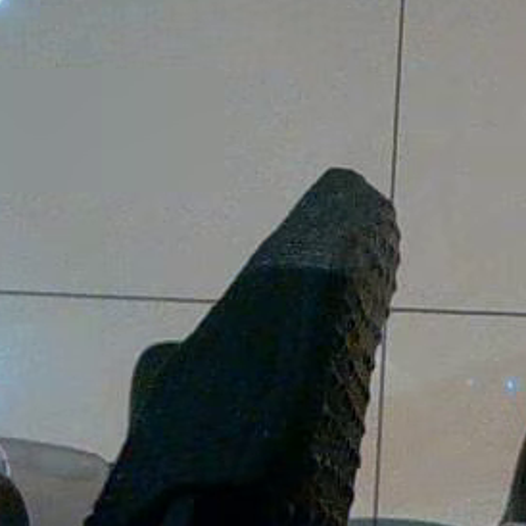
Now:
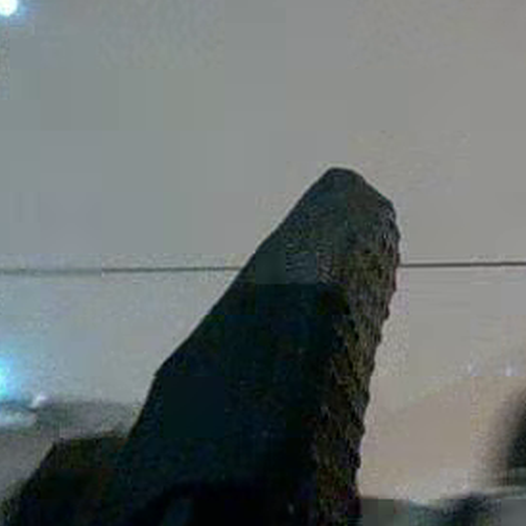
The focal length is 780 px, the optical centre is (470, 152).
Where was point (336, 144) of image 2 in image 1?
[183, 181]
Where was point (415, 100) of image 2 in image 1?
[260, 142]
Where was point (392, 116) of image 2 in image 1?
[237, 156]
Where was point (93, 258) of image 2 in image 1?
out of view
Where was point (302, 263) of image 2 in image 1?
on the gripper
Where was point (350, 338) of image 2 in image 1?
on the gripper
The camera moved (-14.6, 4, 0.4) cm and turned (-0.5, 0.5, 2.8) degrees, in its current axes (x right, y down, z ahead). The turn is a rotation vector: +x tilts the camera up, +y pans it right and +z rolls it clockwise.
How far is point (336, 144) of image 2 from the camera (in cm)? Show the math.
Match in image 1: (183, 181)
Lens distortion: small
Without the rotation = (183, 181) rotated by (0.5, -0.5, -2.8) degrees = (177, 188)
Parallax in x = 177 - 336 = -159 px
Pixels from centre = 177 - 470 = -293 px
Depth = (focal length * move right - pixels from centre * move ahead) / parallax = (780 * (-14.6) - (-293) * 0.4) / (-159) = (-11388 - (-117.2)) / (-159) = -11270.8 / (-159) = 70.9 cm
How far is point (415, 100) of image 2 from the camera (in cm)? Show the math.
Match in image 1: (260, 142)
Lens distortion: small
Without the rotation = (260, 142) rotated by (0.5, -0.5, -2.8) degrees = (252, 146)
Parallax in x = 252 - 415 = -163 px
Pixels from centre = 252 - 470 = -218 px
Depth = (focal length * move right - pixels from centre * move ahead) / parallax = (780 * (-14.6) - (-218) * 0.4) / (-163) = (-11388 - (-87.2)) / (-163) = -11300.8 / (-163) = 69.3 cm
